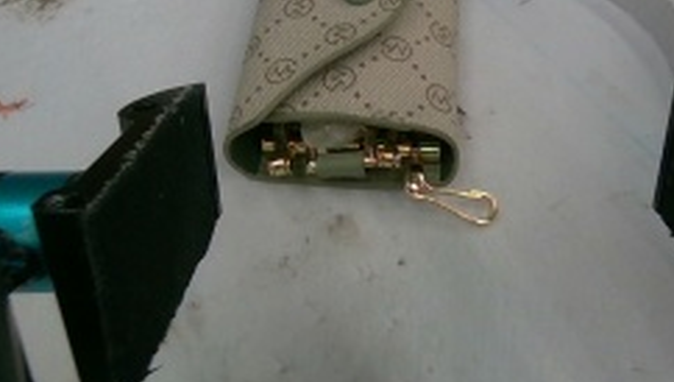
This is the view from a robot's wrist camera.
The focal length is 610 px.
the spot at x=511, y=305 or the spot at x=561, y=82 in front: the spot at x=511, y=305
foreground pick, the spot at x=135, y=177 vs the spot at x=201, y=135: the spot at x=135, y=177
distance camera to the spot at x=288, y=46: 16.0 centimeters
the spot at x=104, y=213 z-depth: 7.4 centimeters
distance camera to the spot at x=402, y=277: 15.6 centimeters
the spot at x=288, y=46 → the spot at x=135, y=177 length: 8.8 centimeters
